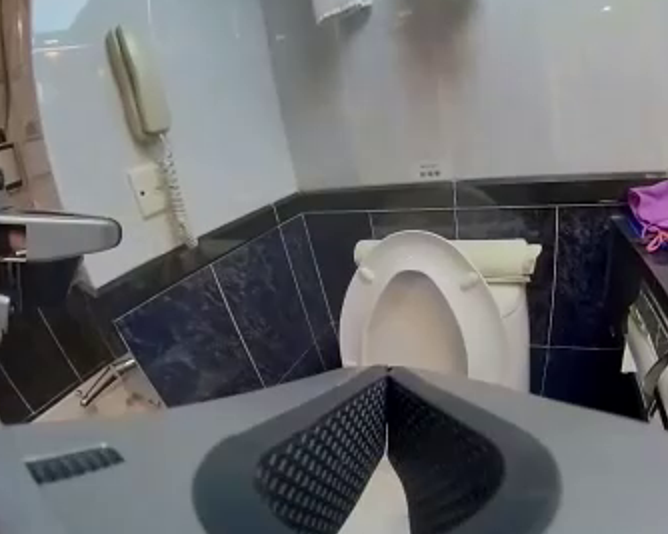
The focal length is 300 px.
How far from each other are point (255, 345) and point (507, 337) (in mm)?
605

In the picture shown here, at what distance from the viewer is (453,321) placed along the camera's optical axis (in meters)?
0.552

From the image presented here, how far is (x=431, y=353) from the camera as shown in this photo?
60.4 centimetres

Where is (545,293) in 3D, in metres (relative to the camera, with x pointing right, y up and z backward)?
(0.509, -0.080, -0.632)

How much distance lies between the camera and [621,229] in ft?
1.384

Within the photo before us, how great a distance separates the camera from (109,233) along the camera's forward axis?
23.0 centimetres

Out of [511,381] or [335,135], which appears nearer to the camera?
[511,381]

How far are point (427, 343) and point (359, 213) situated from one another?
15.25 inches

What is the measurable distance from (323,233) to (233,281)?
0.308 m

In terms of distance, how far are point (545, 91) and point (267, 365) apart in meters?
0.942

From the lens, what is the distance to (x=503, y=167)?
551 millimetres

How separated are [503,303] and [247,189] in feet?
2.127

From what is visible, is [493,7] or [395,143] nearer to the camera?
[493,7]

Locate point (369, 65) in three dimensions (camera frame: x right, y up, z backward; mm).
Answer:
(67, 462, -594)

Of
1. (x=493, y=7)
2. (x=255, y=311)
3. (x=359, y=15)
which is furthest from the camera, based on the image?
(x=255, y=311)

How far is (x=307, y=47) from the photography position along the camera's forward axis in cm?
65.1

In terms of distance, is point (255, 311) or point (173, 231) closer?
point (173, 231)

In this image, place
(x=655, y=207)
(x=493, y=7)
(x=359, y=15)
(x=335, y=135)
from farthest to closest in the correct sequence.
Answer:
(x=335, y=135)
(x=359, y=15)
(x=493, y=7)
(x=655, y=207)

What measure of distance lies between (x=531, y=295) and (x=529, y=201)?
0.249 meters

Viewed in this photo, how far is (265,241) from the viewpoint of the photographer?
2.641ft

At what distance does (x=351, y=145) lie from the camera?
0.721 metres

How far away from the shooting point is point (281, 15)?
642mm

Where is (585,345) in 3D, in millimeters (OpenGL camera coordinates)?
(646, -234, -632)
